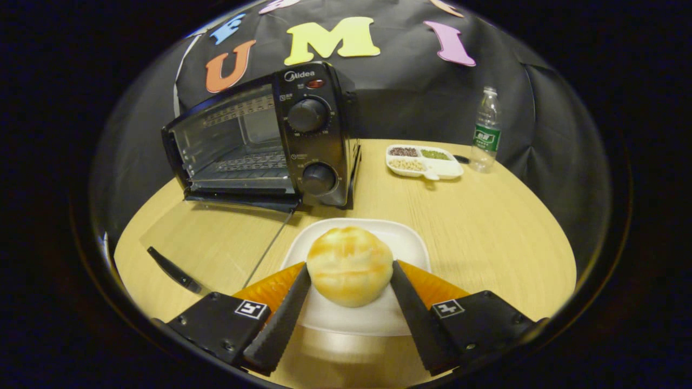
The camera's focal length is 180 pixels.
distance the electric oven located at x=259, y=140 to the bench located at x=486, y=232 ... 52 centimeters.
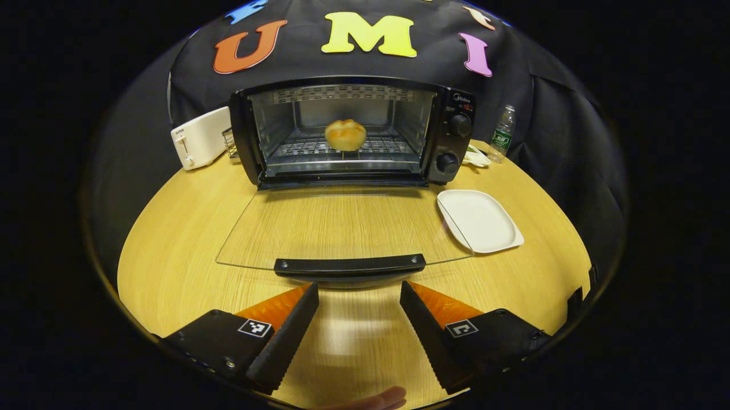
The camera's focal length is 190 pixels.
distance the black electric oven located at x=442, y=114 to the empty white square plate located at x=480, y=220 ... 18 centimeters.
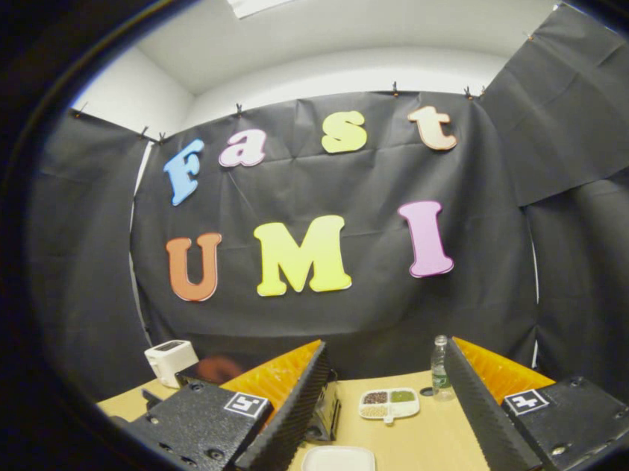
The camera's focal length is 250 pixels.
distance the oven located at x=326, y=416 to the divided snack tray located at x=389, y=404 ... 22 centimeters.
